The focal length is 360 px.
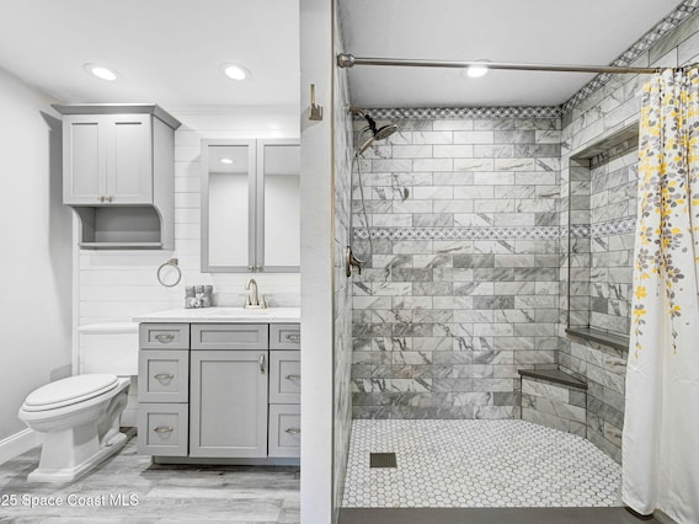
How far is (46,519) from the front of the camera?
6.22ft

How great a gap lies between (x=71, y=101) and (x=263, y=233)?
1835 mm

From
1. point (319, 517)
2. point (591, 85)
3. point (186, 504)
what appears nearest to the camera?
point (319, 517)

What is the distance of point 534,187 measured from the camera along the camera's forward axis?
2.81 m

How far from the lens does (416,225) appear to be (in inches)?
113

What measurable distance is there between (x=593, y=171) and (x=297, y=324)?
2444 millimetres

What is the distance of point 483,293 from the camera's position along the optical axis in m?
2.83

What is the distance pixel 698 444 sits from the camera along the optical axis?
1.45 meters

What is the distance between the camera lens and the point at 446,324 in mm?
2841

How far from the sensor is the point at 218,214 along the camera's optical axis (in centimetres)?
287

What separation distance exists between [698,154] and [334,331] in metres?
1.76

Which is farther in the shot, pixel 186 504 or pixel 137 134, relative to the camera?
pixel 137 134

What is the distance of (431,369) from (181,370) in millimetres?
1795

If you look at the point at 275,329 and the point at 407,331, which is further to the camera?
the point at 407,331

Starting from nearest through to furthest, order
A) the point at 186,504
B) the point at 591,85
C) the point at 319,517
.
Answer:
the point at 319,517 < the point at 186,504 < the point at 591,85

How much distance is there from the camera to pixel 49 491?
2133 millimetres

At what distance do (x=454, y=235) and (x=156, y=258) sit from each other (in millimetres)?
2414

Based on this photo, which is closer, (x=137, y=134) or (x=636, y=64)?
(x=636, y=64)

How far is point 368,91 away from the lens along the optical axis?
263 cm

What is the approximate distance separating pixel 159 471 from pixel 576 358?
2.92m

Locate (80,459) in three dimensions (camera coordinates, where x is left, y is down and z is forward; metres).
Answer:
(1.64, 1.21, 2.29)

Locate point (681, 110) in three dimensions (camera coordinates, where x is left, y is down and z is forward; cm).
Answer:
(-150, -69, 156)

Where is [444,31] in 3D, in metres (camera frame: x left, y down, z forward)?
(-0.53, -1.29, 1.99)
